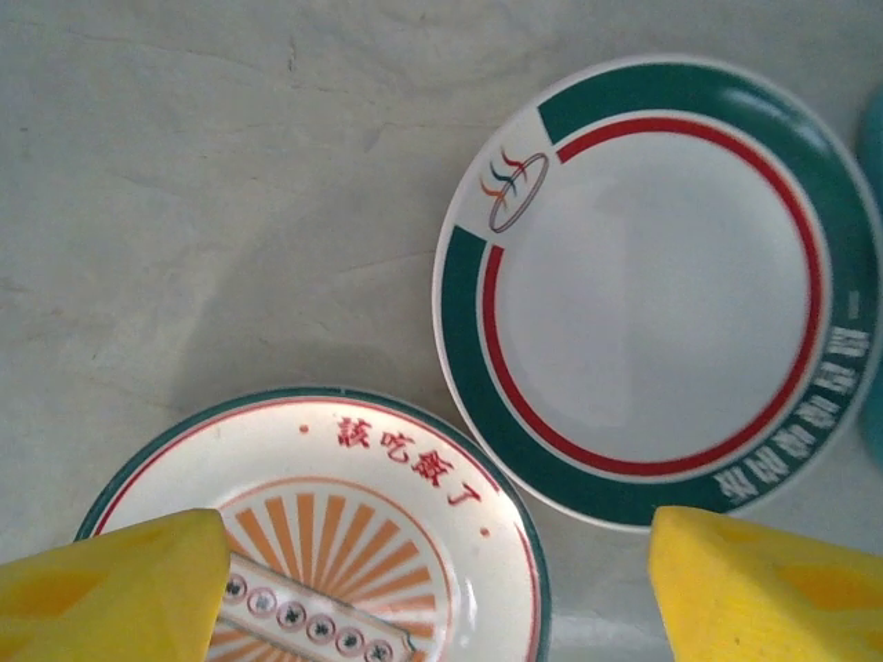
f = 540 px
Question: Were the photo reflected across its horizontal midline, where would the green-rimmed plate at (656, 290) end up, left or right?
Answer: Right

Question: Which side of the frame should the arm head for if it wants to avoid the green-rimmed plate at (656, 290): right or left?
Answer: Left

